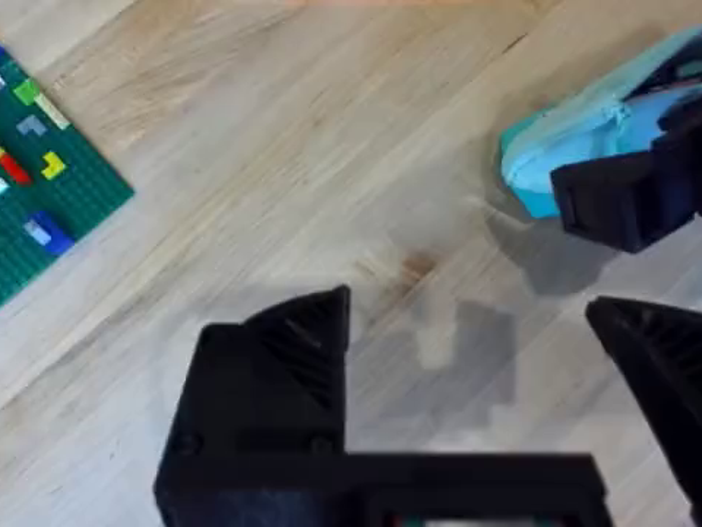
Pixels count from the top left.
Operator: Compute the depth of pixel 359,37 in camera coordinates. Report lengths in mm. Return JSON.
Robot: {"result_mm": 439}
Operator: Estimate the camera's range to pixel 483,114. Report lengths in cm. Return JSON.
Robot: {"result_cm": 43.4}
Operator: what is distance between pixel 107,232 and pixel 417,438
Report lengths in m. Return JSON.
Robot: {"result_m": 0.279}
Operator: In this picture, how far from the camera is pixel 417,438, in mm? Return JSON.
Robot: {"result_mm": 391}
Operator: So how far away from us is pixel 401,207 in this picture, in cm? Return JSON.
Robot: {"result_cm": 41.8}
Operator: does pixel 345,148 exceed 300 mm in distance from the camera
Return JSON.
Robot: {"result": true}
